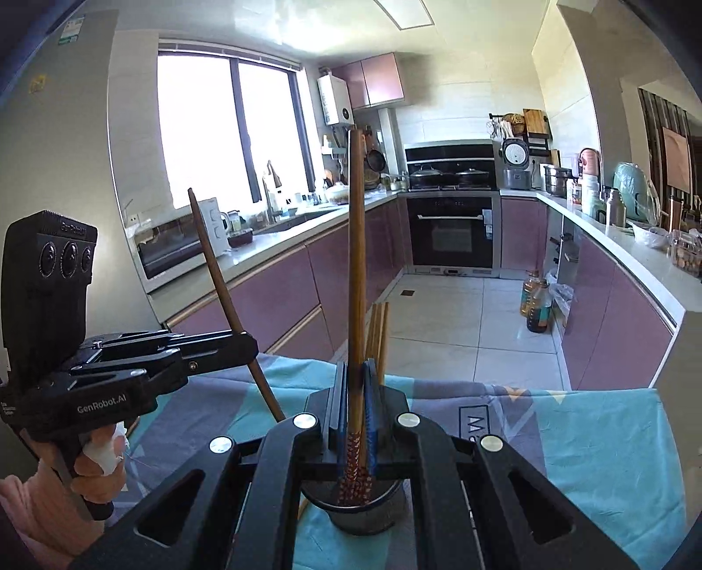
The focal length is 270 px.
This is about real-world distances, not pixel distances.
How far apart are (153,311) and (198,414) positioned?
32.5 cm

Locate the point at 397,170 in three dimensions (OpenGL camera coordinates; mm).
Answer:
(451, 1340, -2456)

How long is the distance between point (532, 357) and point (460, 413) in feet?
4.301

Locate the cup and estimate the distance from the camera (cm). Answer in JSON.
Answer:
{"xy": [364, 519], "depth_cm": 16.7}

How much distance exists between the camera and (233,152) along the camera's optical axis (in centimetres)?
143.3

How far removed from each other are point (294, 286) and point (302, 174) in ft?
4.824

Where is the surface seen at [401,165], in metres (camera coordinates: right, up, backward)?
(0.489, 1.394, -2.444)

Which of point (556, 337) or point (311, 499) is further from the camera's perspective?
point (556, 337)

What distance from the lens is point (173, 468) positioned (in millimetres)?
260

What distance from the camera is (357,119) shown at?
2346mm

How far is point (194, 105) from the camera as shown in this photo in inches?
41.83

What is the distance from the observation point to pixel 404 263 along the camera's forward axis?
8.039 feet

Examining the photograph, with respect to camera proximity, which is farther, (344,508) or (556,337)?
(556,337)

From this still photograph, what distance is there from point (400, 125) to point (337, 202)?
49.95 inches

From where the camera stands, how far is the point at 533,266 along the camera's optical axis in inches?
75.14

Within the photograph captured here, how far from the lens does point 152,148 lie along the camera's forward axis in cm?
84.4

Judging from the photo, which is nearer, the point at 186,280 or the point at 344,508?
the point at 344,508

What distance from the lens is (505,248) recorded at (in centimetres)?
195.9

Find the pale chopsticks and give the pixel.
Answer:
(379,333)
